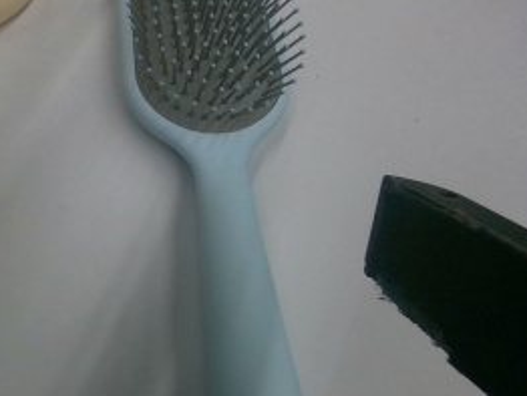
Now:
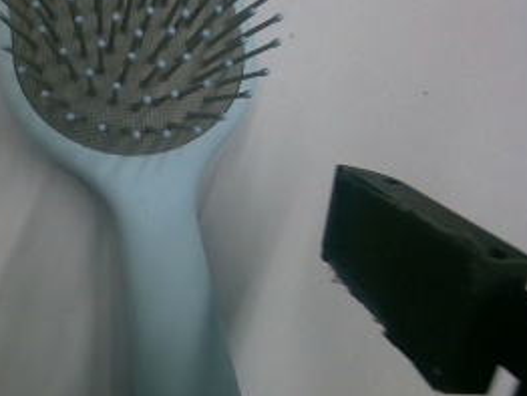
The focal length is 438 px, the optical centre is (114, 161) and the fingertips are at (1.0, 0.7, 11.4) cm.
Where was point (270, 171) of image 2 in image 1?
[301, 162]
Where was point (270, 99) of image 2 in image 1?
[301, 115]
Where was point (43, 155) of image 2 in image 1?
[146, 133]
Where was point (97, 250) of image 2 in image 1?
[181, 212]
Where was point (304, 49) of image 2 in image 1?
[326, 85]
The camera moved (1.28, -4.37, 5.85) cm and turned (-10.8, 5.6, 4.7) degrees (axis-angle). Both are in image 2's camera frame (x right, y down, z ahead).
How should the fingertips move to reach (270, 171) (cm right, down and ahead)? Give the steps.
Match in image 1: (301, 162)
Lens distortion: small
With the camera's turn undone = (301, 162) rotated by (10.8, -5.6, -4.7) degrees = (252, 66)
Parallax in y = 66 - 171 = -105 px
Pixels from centre = 66 - 161 = -95 px
Depth = (focal length · move down - pixels from centre · move ahead) / parallax = (438 · (-4.37) - (-95) · 5.85) / (-105) = (-1914.06 - (-555.75)) / (-105) = -1358.31 / (-105) = 12.9 cm
Right of the camera = (x - centre x) · depth / focal length = (270 - 114) · 12.9 / 438 = 4.6 cm
Down from the camera = (y - centre y) · depth / focal length = (171 - 161) · 12.9 / 438 = 0.3 cm
Offset = (right, down, depth) - fingertips = (4.6, 0.3, 12.9) - (1.0, 0.7, 11.4) = (3.6, -0.4, 1.5) cm
Between the fingers? no
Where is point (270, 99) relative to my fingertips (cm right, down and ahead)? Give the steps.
Match in image 1: (301, 115)
Lens distortion: small
With the camera's turn undone = (301, 115) rotated by (10.8, -5.6, -4.7) degrees = (251, 18)
Parallax in y = 18 - 99 = -81 px
Pixels from centre = 18 - 161 = -143 px
Depth = (focal length · move down - pixels from centre · move ahead) / parallax = (438 · (-4.37) - (-143) · 5.85) / (-81) = (-1914.06 - (-836.55)) / (-81) = -1077.51 / (-81) = 13.3 cm
Right of the camera = (x - centre x) · depth / focal length = (270 - 114) · 13.3 / 438 = 4.7 cm
Down from the camera = (y - centre y) · depth / focal length = (99 - 161) · 13.3 / 438 = -1.9 cm
Offset = (right, down, depth) - fingertips = (4.7, -1.9, 13.3) - (1.0, 0.7, 11.4) = (3.7, -2.6, 1.9) cm
Between the fingers? no
